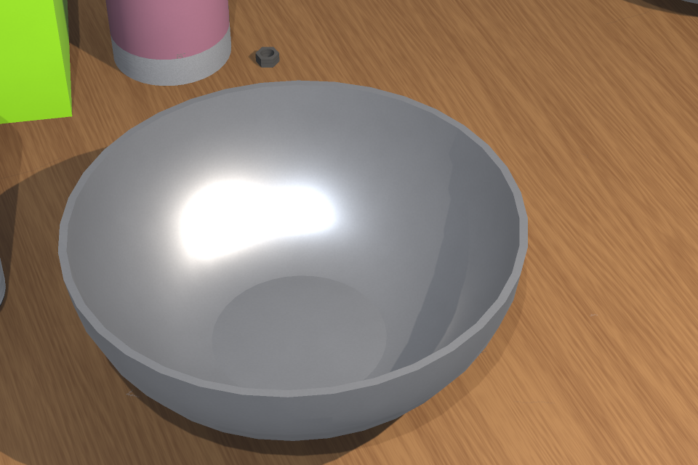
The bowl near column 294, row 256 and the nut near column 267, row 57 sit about 14.4 centimetres from each other.
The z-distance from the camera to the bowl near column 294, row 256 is 64.5 centimetres.
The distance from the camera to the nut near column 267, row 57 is 75.4 centimetres.
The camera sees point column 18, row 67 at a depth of 70.2 centimetres.
